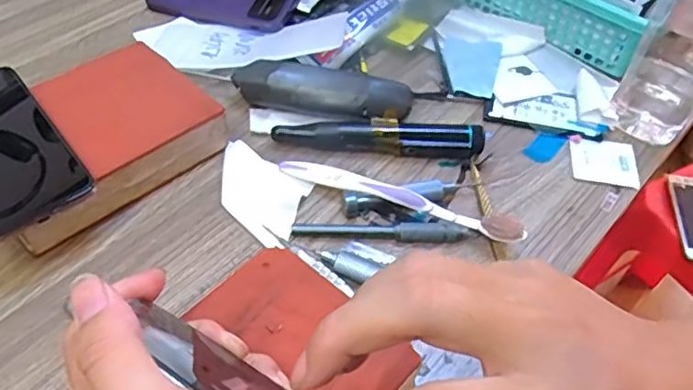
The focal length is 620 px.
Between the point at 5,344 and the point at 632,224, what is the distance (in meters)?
0.779

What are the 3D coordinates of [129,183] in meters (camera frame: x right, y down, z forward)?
(-0.151, -0.008, 0.430)

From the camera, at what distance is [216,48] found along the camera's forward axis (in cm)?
54.6

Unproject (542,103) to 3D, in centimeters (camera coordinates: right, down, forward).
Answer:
(16.4, -7.6, 51.6)

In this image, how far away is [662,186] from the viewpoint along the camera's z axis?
0.885 metres

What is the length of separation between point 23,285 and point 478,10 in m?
0.461

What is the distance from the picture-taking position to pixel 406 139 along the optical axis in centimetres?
47.1

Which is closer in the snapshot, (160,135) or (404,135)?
(160,135)

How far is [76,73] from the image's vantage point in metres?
0.469

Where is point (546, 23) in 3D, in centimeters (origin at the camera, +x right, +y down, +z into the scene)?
(18.4, -15.8, 56.7)

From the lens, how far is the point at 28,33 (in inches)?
22.51

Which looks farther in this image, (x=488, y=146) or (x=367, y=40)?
(x=367, y=40)

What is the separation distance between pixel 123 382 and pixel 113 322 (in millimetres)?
25

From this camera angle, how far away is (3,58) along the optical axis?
54.5 cm

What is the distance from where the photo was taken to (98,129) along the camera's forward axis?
42.5cm

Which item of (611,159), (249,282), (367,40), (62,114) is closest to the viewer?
(249,282)

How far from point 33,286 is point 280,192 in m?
0.173

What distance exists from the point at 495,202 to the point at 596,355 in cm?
25.5

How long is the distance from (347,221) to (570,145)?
7.80 inches

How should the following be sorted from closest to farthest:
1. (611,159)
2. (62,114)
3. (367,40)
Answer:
(62,114), (611,159), (367,40)

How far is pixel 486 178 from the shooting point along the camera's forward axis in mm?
470

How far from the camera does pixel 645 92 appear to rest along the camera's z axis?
0.500m
